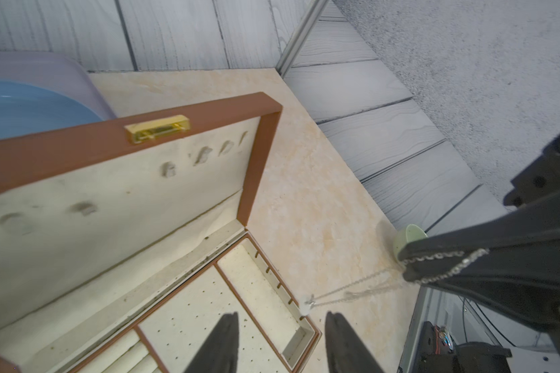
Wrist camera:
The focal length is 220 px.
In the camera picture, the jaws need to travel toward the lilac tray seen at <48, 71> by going up.
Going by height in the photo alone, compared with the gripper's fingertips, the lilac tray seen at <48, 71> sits higher.
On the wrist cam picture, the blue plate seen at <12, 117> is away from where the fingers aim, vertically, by 0.04 m up.
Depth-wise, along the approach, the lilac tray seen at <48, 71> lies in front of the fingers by 0.29 m.
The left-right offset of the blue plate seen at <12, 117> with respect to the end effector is 0.31 m to the left.
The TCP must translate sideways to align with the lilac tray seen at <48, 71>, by 0.32 m to the left.
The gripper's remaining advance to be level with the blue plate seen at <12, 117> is 0.22 m.
